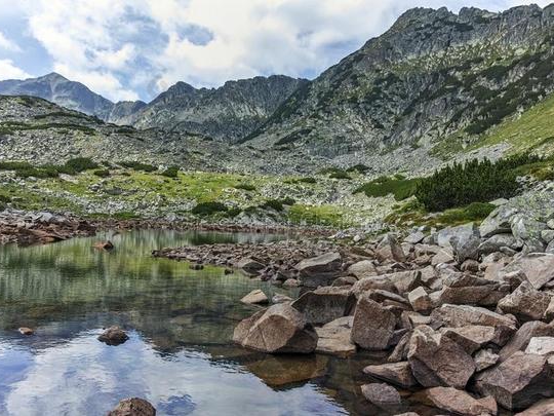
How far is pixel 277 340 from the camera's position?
636 inches

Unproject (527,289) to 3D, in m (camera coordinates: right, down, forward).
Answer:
(7.94, 2.57, 15.71)

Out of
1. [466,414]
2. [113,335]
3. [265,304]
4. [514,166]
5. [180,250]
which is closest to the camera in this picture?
[466,414]

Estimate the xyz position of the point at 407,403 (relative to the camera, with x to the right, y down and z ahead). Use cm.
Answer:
(325, 484, 1236)

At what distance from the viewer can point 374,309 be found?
54.6 ft

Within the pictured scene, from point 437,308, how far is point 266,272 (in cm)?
1630

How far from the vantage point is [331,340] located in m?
17.2

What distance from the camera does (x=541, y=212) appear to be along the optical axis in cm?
2574

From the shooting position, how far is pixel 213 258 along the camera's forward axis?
124 feet

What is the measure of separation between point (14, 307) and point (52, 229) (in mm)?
32081

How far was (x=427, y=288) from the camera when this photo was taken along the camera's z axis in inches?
855

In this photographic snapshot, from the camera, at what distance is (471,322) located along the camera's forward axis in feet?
49.9

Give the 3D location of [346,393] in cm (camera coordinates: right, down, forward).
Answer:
(182, 487, 1310)

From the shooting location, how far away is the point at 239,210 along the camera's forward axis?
7897cm

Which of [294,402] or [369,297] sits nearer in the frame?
[294,402]

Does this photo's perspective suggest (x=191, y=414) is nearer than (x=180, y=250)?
Yes

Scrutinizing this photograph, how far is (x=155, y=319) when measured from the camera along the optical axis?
1976cm

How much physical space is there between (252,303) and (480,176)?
35.3 m

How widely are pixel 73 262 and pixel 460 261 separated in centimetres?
2421

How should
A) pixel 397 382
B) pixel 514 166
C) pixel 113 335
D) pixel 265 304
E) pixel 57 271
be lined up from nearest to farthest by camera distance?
1. pixel 397 382
2. pixel 113 335
3. pixel 265 304
4. pixel 57 271
5. pixel 514 166

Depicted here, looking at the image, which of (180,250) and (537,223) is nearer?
(537,223)

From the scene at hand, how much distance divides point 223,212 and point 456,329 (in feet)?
214

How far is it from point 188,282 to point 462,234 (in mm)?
15935
